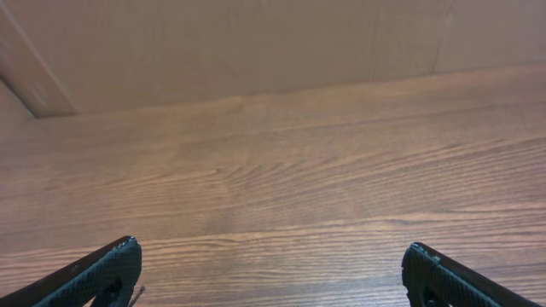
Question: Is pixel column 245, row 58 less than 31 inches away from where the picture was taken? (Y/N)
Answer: Y

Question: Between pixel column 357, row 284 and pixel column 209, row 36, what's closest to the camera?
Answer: pixel column 357, row 284

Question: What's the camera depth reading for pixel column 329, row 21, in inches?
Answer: 21.0

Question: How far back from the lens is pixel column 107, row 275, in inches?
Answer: 3.0

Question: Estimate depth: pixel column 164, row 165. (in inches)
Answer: 17.6

